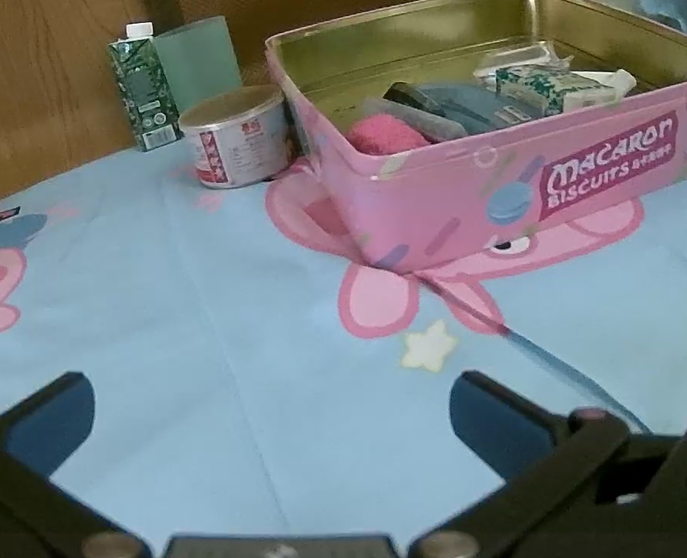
Quick one: depth of the pink biscuit tin at column 534, row 171? A rough figure will do. Tell me briefly.
That's 29cm.
Distance of the blue tablecloth at column 190, row 301 from the lens? A rough figure will do. Tell me briefly.
Its depth is about 32cm.
what is distance of pixel column 297, row 254 to the camera
A rough figure will do. Tell me briefly.
33cm.
Work out which of pixel column 682, row 417 and pixel column 415, row 141 is closer to the camera. Tell me briefly.
The closer one is pixel column 682, row 417.
